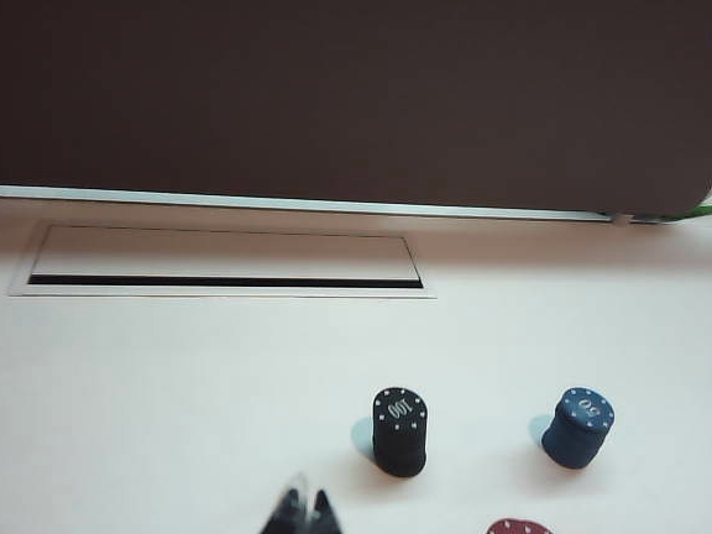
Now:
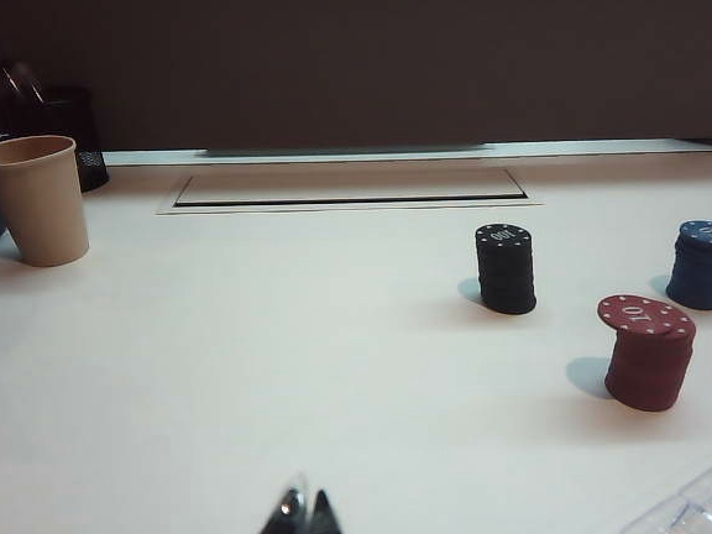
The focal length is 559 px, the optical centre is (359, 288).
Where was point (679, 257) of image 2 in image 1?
[558, 419]
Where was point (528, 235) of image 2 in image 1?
[424, 408]
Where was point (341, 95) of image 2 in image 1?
[232, 149]
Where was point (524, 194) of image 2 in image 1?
[420, 281]
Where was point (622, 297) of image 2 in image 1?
[507, 522]
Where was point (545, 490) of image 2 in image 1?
out of view
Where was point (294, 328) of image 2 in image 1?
[174, 509]
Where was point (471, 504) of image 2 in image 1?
out of view
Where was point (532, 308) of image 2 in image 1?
[421, 468]
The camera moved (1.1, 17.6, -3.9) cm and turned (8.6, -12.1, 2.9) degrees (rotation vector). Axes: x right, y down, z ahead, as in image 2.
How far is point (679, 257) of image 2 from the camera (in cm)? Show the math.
Match in image 1: (558, 419)
Lens distortion: small
Without the rotation = (558, 419) rotated by (-8.6, 12.1, -2.9) degrees = (729, 517)
Disparity in y = 517 − 257 = 260 px
Pixels from centre = 517 − 288 = 229 px
Depth = (focal length × move down − pixels from centre × move ahead) / disparity = (559 × 17.6 − 229 × (-3.9)) / 260 = (9838.4 − (-893.1)) / 260 = 10731.5 / 260 = 41.3 cm
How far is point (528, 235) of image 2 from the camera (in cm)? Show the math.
Match in image 1: (424, 408)
Lens distortion: small
Without the rotation = (424, 408) rotated by (-8.6, 12.1, -2.9) degrees = (564, 501)
Disparity in y = 501 − 235 = 266 px
Pixels from centre = 501 − 288 = 213 px
Depth = (focal length × move down − pixels from centre × move ahead) / disparity = (559 × 17.6 − 213 × (-3.9)) / 266 = (9838.4 − (-830.7)) / 266 = 10669.1 / 266 = 40.1 cm
